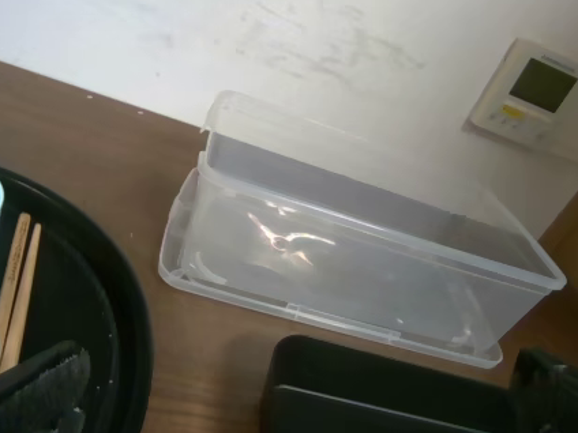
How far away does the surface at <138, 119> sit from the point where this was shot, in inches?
Approximately 21.9 inches.
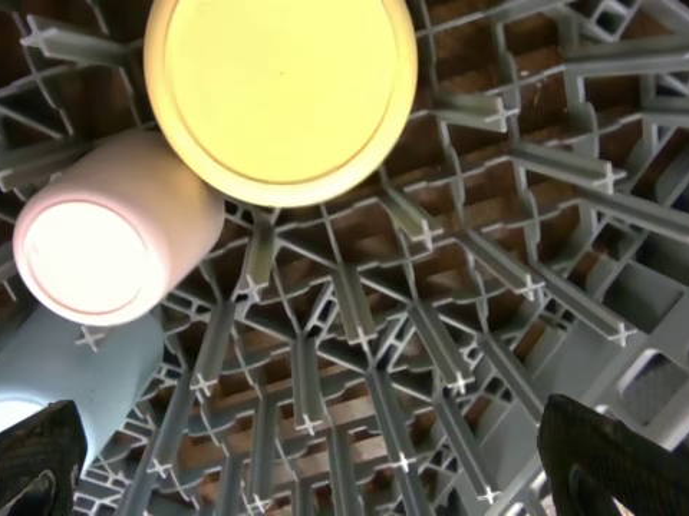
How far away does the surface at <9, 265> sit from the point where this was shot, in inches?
Approximately 8.3 inches.
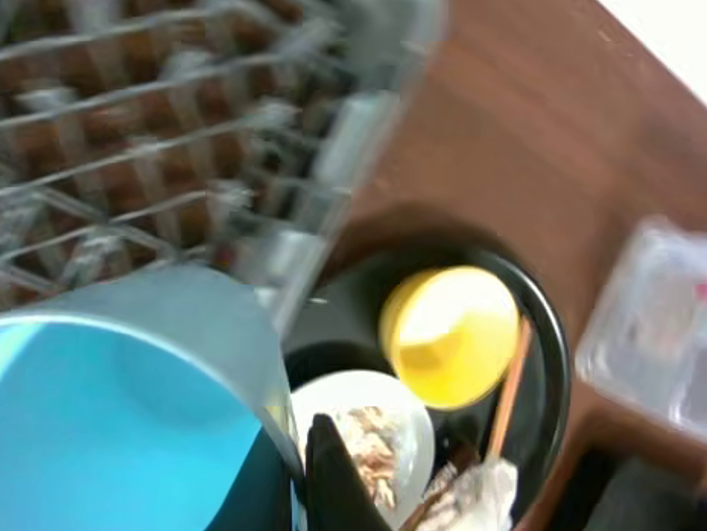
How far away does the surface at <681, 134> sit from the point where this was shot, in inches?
Approximately 22.3 inches.
